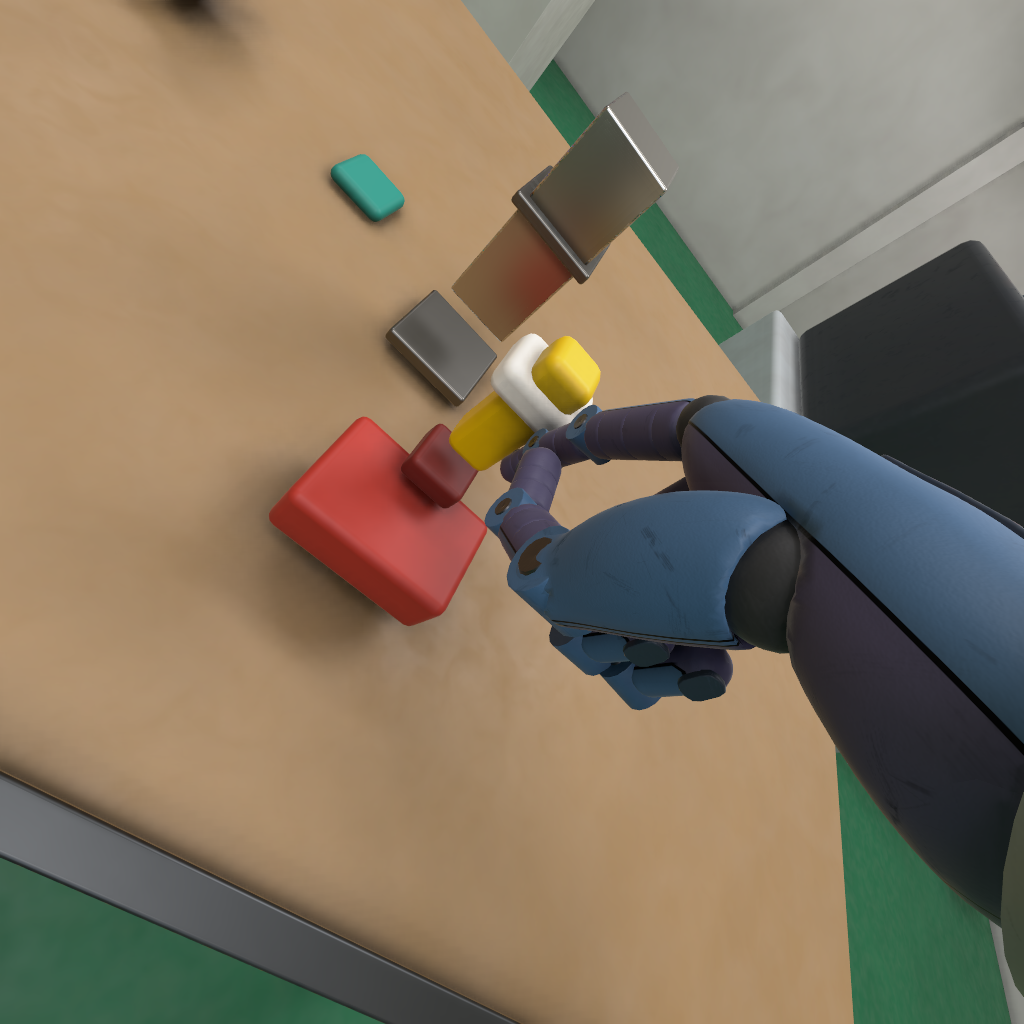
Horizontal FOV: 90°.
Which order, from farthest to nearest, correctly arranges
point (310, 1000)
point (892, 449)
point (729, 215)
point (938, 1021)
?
point (729, 215) > point (938, 1021) > point (892, 449) > point (310, 1000)

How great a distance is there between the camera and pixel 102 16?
32.6 centimetres

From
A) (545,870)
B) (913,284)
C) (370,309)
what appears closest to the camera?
(545,870)

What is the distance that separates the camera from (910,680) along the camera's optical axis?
0.190ft

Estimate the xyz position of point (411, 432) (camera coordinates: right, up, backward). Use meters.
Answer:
(-0.074, 0.058, -0.372)

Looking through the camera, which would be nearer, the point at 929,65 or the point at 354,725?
the point at 354,725

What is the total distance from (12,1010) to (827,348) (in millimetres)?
2673

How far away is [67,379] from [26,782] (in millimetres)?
177

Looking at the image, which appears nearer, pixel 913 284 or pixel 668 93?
pixel 913 284

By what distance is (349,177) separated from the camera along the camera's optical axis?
0.40 metres

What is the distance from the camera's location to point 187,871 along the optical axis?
0.20m

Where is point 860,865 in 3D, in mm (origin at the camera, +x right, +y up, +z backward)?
(1478, -1499, -2157)

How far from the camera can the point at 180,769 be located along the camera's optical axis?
223mm

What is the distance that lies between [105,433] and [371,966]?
0.918 ft

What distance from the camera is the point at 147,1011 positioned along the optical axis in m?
0.72

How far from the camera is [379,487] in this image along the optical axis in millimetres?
267

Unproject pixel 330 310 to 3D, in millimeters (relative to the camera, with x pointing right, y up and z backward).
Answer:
(-129, 144, -363)

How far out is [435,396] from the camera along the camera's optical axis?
400 mm

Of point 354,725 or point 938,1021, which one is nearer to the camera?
point 354,725

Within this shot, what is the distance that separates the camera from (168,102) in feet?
1.10

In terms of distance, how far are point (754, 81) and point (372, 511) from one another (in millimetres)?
3851

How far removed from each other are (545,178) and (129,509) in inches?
10.80

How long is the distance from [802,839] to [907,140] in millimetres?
3829
